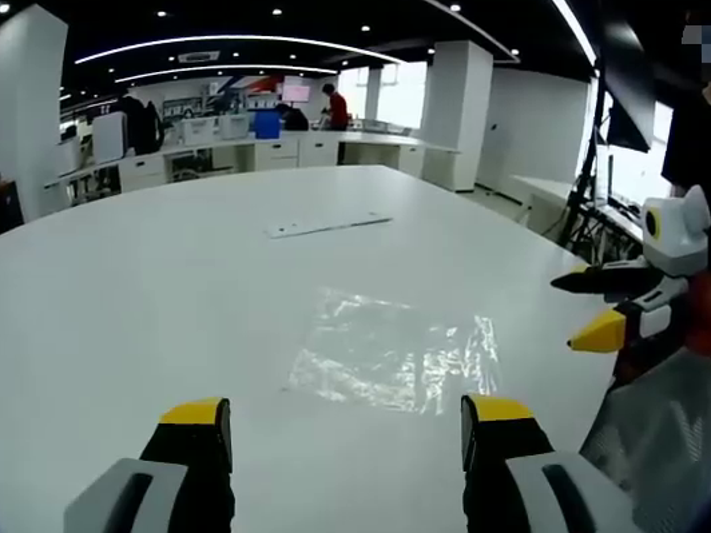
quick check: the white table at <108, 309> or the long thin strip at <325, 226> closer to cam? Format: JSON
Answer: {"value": "white table"}
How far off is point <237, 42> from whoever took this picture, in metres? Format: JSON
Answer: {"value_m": 4.16}
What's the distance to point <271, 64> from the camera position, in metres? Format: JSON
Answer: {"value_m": 5.47}
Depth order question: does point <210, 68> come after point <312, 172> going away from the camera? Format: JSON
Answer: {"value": true}
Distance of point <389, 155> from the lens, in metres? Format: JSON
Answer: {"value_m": 3.28}
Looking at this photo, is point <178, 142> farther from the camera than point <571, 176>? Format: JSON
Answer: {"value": false}
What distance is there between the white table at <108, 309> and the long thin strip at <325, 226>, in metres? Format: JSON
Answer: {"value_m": 0.45}
